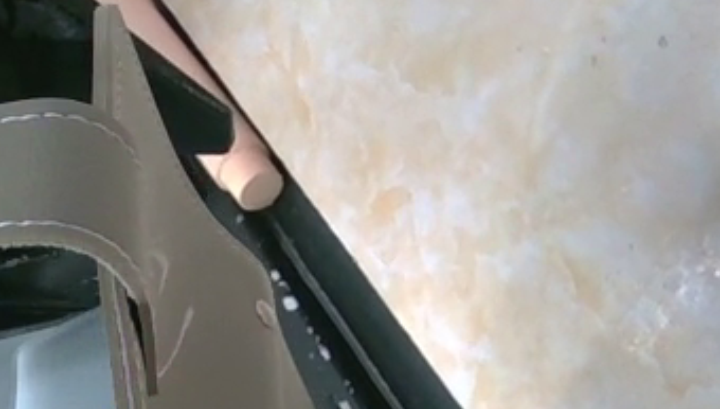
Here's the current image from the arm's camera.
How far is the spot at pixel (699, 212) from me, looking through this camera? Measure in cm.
27.1 cm.

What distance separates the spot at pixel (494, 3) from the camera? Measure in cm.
33.9 cm.

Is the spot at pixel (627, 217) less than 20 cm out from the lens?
No.

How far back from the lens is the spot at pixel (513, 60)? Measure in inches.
13.0 in.

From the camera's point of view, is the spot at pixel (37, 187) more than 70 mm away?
Yes.

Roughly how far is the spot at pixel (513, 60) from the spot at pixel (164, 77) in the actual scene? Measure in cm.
14.0 cm.

